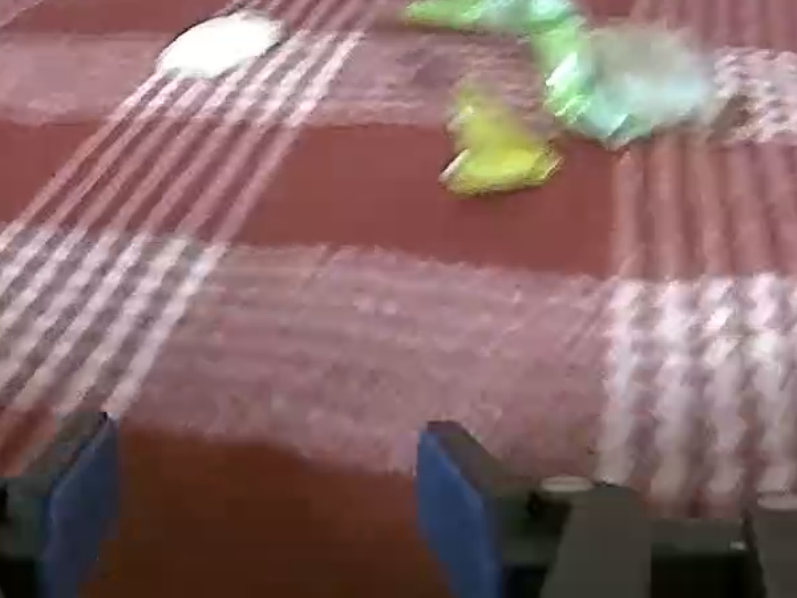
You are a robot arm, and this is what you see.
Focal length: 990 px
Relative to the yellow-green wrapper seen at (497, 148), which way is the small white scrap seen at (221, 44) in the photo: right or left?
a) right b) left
b
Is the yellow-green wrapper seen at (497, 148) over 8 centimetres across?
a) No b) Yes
a
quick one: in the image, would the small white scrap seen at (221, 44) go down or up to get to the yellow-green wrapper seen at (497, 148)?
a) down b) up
a
